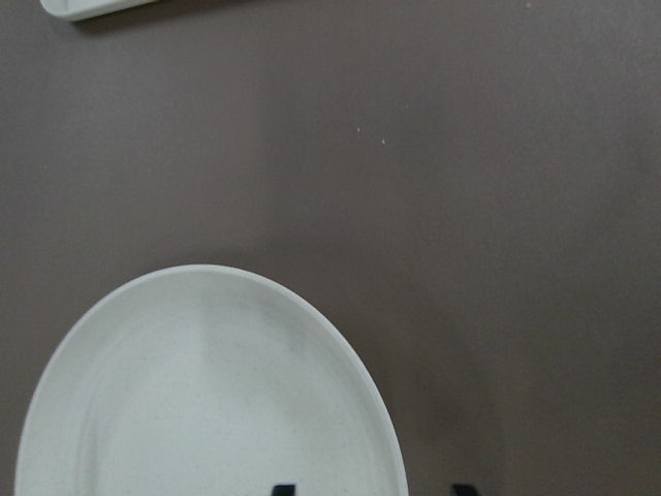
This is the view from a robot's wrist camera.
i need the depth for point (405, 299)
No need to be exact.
It's about 21 cm away.
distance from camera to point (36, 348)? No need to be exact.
Roughly 29 cm.
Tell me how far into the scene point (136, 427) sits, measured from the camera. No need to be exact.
That's 25 cm.
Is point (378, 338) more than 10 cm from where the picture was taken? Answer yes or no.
Yes.
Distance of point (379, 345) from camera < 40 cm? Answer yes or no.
Yes.
